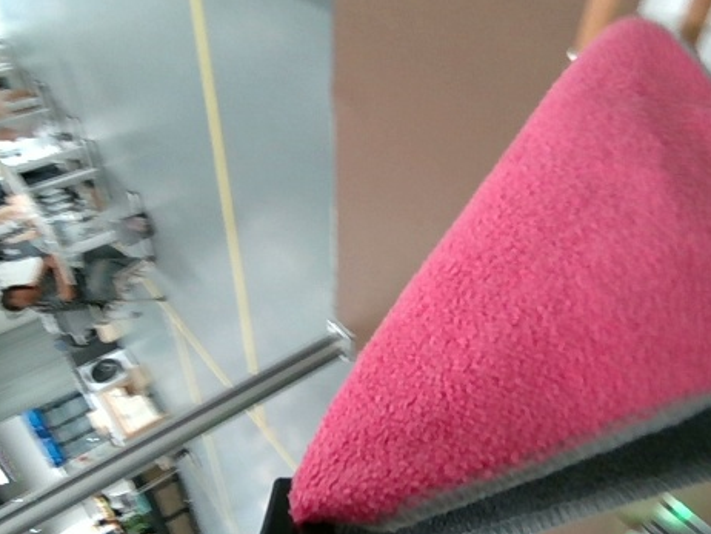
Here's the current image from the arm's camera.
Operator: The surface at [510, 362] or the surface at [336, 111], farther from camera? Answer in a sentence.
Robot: I'd go with the surface at [336, 111].
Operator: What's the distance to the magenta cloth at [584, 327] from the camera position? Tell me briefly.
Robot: 14.9 centimeters from the camera.
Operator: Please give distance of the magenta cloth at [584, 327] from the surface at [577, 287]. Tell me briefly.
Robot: Around 1.1 centimeters.
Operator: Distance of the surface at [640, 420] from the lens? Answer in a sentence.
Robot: The depth is 14.0 centimeters.
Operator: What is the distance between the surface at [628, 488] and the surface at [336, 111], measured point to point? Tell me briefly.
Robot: Estimated: 70.7 centimeters.
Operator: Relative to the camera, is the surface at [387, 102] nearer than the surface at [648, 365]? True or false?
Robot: false
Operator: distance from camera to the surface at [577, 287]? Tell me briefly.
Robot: Somewhere near 15.4 centimeters.
